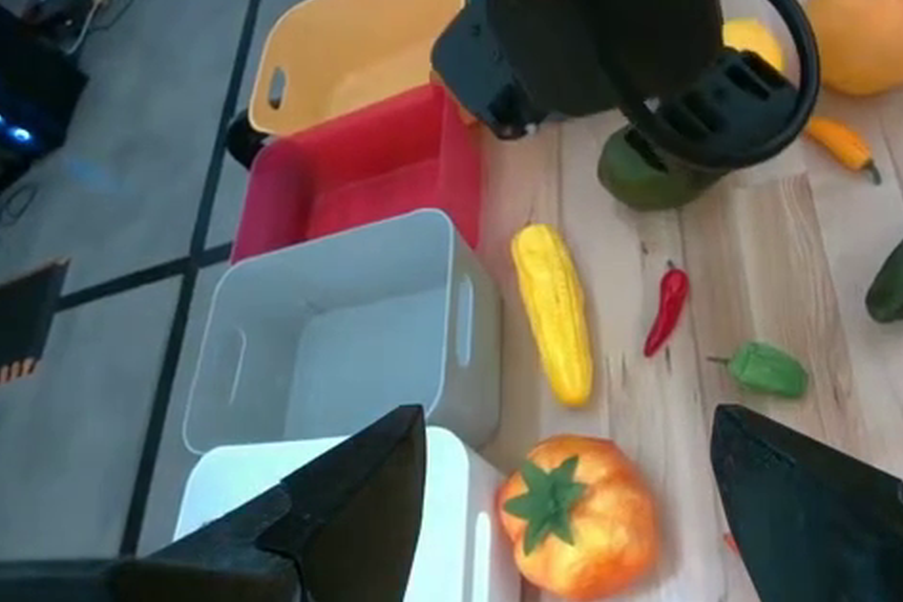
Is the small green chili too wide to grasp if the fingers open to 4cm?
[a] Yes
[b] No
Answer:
b
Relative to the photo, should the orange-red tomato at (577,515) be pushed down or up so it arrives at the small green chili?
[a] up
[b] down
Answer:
a
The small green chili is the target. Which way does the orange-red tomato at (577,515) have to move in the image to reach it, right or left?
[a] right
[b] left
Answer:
a
